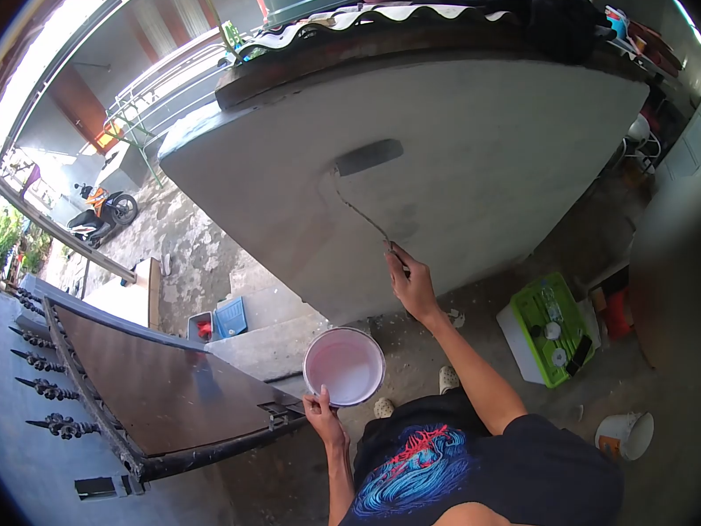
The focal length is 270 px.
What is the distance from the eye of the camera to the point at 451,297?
1.54 m

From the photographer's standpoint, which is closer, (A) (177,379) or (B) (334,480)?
(B) (334,480)

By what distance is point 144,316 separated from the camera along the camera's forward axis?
2428 millimetres

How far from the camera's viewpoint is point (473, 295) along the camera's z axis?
150.0 cm

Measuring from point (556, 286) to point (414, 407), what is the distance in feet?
3.61

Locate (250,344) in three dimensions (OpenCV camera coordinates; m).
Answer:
(-0.618, 0.494, 1.539)

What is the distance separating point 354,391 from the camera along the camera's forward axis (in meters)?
0.63

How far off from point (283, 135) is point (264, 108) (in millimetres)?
60

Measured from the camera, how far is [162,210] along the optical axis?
314.3 centimetres

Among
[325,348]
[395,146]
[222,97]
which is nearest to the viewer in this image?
[222,97]

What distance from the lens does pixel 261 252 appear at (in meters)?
0.64

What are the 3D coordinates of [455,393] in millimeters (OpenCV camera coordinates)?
(229, 289, 521)

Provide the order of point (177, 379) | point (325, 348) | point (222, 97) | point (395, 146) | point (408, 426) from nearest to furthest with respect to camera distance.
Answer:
1. point (222, 97)
2. point (395, 146)
3. point (408, 426)
4. point (325, 348)
5. point (177, 379)

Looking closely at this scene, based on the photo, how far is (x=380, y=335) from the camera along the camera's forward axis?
4.995 ft

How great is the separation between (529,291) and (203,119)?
4.629ft

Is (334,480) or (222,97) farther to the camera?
(334,480)

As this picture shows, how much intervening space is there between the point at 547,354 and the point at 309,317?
1337 millimetres

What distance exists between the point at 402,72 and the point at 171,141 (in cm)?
35.0

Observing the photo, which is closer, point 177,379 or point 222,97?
point 222,97

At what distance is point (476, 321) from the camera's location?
4.781ft

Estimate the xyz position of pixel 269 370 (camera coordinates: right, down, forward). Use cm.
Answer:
(-48.1, 62.5, 145.9)

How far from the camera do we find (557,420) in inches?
44.30

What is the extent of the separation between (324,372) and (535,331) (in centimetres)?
102.7
